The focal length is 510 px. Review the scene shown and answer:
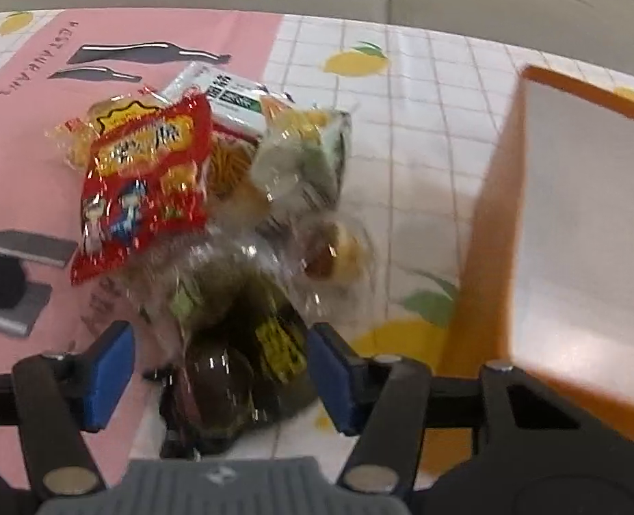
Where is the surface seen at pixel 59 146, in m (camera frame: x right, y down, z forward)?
(-0.199, -0.086, 0.356)

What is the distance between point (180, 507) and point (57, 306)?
0.271 metres

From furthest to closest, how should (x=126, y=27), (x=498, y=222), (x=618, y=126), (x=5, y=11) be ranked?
(x=5, y=11) → (x=126, y=27) → (x=618, y=126) → (x=498, y=222)

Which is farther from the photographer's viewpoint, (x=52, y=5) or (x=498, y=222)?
(x=52, y=5)

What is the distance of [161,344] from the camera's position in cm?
25.3

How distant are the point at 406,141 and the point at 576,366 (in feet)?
0.722

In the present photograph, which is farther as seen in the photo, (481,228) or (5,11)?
(5,11)

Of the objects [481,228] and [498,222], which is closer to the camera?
[498,222]

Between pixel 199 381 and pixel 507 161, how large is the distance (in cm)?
19.7

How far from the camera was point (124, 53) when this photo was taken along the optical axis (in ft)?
1.541

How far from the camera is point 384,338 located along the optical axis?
0.292 meters

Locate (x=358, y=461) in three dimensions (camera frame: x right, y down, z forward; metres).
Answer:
(0.006, 0.027, 0.065)

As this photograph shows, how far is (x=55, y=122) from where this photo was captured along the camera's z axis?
1.287 ft

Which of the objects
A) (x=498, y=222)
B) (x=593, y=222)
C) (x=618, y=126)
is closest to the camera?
(x=498, y=222)

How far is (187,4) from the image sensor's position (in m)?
0.569

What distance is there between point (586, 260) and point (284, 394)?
0.791 feet

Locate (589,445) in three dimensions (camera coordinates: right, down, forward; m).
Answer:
(0.041, 0.028, 0.064)

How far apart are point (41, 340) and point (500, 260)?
0.249m

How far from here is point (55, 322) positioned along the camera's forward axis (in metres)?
0.276

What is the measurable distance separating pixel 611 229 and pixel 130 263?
0.335 metres

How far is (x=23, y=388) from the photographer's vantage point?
0.074 meters

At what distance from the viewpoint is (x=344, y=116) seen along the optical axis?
11.73 inches

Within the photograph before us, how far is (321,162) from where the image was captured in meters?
0.282
